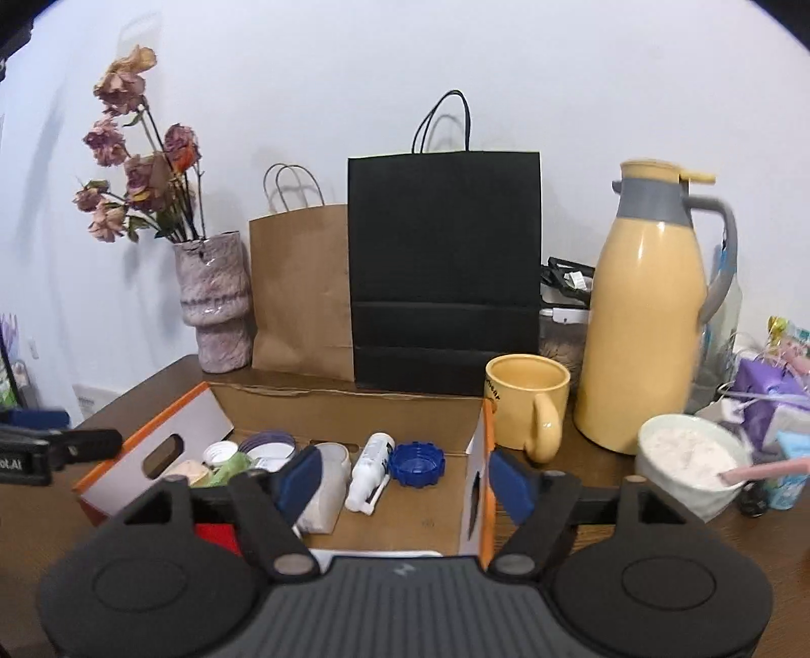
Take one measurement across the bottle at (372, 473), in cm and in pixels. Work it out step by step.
Physical size ≈ 2.9 cm
Opposite edges: (354, 466), (383, 478)
Size in pixels = √((383 − 354)² + (478 − 466)²) = 31 px
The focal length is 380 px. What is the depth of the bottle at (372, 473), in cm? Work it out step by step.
Distance from the camera = focal length × physical size / size in pixels = 380 × 2.9 / 31 = 35.5 cm
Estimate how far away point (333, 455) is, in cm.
35.3
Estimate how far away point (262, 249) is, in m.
0.581
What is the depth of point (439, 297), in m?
0.478
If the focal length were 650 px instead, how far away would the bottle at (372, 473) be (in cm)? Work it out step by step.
Distance from the camera = focal length × physical size / size in pixels = 650 × 2.9 / 31 = 60.8 cm
